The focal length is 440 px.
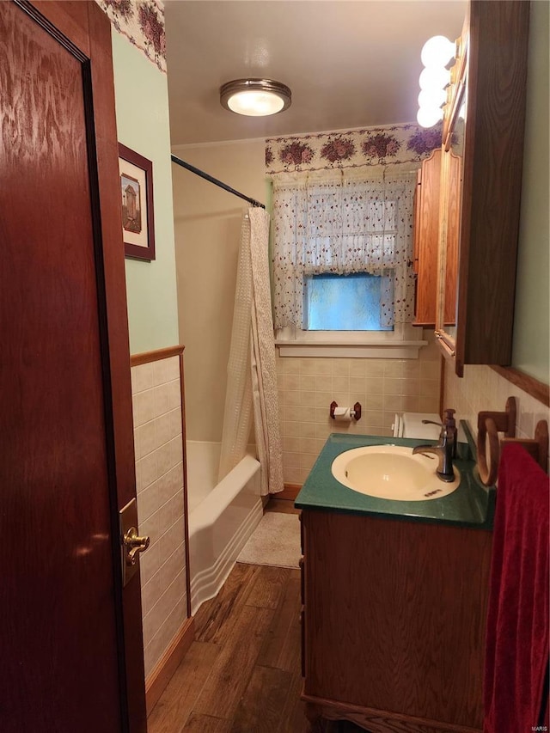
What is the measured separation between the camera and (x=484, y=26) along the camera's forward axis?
0.93 meters

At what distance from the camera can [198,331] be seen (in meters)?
3.22

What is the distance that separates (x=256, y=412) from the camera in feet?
9.18

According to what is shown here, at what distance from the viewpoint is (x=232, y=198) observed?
3021 millimetres

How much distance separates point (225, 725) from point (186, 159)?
3.14m

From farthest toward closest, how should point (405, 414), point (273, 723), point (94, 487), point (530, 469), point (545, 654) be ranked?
point (405, 414), point (273, 723), point (94, 487), point (530, 469), point (545, 654)

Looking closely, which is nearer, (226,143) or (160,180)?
(160,180)

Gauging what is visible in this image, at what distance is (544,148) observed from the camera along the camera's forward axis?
83 cm

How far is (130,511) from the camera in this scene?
36.8 inches

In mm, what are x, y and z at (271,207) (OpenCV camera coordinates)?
(-26, -1084, 2996)

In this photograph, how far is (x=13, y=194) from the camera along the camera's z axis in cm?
61

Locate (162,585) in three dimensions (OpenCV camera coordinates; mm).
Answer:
(-422, 825, 1655)

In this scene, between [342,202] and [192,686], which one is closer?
[192,686]

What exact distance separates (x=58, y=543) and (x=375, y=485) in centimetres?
130

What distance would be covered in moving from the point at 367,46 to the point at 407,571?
2080 millimetres

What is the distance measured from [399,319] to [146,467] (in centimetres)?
194

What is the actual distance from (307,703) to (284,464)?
5.80 feet

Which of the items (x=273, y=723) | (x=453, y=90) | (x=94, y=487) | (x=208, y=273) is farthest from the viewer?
(x=208, y=273)

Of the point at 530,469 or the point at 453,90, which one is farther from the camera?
the point at 453,90

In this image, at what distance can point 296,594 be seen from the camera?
220 cm

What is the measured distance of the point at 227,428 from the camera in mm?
2857

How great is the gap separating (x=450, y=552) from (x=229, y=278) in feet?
7.63

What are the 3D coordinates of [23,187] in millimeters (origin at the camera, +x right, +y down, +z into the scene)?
(-362, -257, 632)
